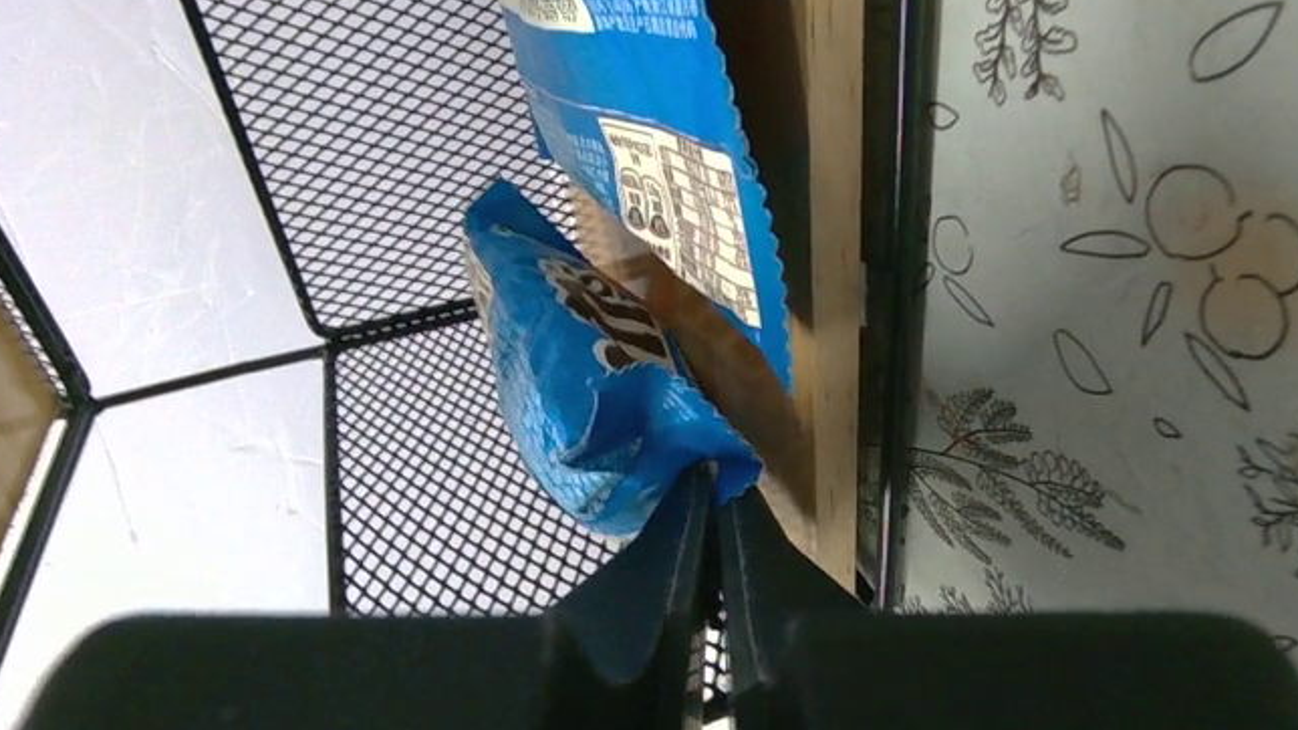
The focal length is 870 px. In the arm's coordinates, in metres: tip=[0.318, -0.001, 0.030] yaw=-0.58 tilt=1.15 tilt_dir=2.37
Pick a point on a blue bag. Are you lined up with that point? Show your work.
Blue bag: pixel (617, 426)
Where the gripper would land if lowered vertically: (719, 479)
Offset right in the image ≈ -0.004 m
Offset up in the image ≈ 0.015 m
Image right, in the arm's axes = (cos(yaw), sin(yaw)) = (cos(-0.58), sin(-0.58)) = (0.836, -0.548)
Image up, in the arm's axes = (-sin(yaw), cos(yaw)) = (0.548, 0.836)
Move = offset right × image right + offset up × image up = -0.004 × (0.836, -0.548) + 0.015 × (0.548, 0.836) = (0.005, 0.015) m
Target = tip + move = (0.318, -0.001) + (0.005, 0.015) = (0.323, 0.014) m
Distance to move = √(0.005² + 0.015²) = 0.016 m
Lined up (within 0.02 m)? 0.016 < 0.02, so yes
